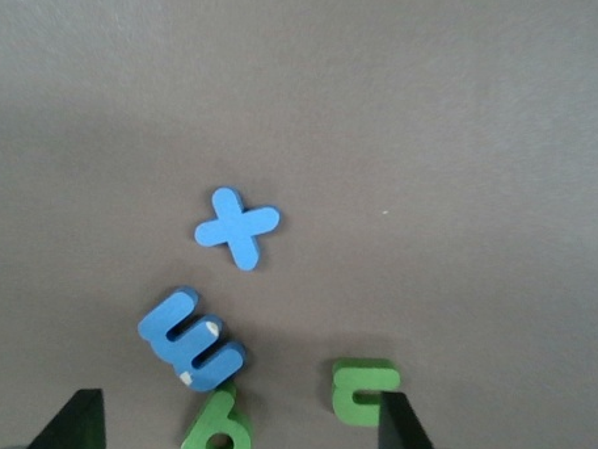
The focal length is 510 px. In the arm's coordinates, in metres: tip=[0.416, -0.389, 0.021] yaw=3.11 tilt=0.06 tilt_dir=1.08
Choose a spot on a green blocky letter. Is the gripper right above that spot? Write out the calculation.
Green blocky letter: pixel (218, 441)
Going straight down, the gripper lands at: (248, 382)
Gap right in the image ≈ -0.012 m
Gap up in the image ≈ -0.024 m
Image right, in the arm's axes = (cos(yaw), sin(yaw)) = (cos(3.11), sin(3.11)) = (-1.000, 0.032)
Image up, in the arm's axes = (-sin(yaw), cos(yaw)) = (-0.032, -1.000)
Move = gap right × image right + gap up × image up = -0.012 × (-1.000, 0.032) + (-0.024) × (-0.032, -1.000) = (0.013, 0.024) m
Target = tip + move = (0.416, -0.389) + (0.013, 0.024) = (0.429, -0.365) m
Distance to move = √(0.013² + 0.024²) = 0.027 m
Lined up (within 0.02 m)? 0.027 ≥ 0.02, so no
